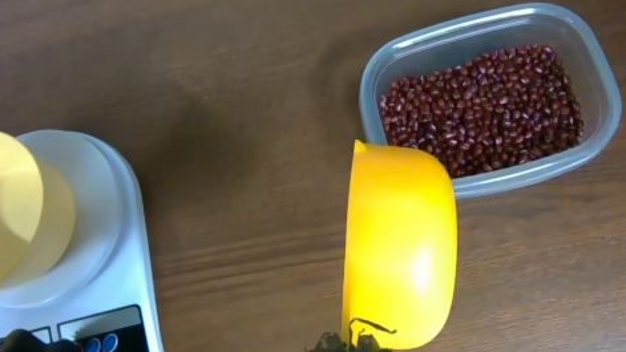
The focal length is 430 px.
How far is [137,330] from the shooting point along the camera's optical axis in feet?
1.089

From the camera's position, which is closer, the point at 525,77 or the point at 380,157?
the point at 380,157

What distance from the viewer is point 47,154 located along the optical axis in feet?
1.192

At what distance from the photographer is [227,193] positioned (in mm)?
370

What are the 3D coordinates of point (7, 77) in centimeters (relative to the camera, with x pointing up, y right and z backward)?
(9.5, -29.6, -45.1)

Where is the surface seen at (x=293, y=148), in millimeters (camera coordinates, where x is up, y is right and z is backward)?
(23, -16, -371)

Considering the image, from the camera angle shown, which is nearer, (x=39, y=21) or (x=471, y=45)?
(x=471, y=45)

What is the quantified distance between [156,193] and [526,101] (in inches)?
12.07

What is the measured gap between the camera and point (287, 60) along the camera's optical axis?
397 mm

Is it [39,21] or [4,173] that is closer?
[4,173]

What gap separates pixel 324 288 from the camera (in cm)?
33.2

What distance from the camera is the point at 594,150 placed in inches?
9.88

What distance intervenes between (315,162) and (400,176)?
259 mm

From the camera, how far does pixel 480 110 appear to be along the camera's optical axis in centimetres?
30.2

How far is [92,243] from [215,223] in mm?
91

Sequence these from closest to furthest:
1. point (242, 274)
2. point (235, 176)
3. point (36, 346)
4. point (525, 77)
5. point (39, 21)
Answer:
point (36, 346), point (525, 77), point (242, 274), point (235, 176), point (39, 21)

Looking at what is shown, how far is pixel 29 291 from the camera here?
13.27 inches

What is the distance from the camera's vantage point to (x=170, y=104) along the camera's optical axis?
407mm

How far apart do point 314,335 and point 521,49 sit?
262 mm

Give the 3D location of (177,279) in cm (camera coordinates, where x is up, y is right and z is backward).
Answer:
(-8.5, -10.9, -35.7)

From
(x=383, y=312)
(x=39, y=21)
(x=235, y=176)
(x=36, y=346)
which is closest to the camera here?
(x=383, y=312)

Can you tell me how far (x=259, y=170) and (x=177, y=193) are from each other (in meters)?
0.074

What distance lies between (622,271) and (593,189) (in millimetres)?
64
